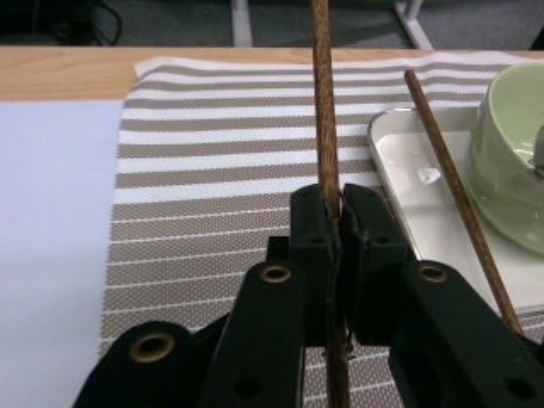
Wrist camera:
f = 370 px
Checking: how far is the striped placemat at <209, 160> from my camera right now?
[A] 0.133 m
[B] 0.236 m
[B] 0.236 m
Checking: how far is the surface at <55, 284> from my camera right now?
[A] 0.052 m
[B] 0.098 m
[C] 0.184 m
[C] 0.184 m
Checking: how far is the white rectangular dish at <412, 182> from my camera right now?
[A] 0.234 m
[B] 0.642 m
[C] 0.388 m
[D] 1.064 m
[A] 0.234 m
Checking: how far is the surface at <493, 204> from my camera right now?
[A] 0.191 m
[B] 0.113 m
[A] 0.191 m
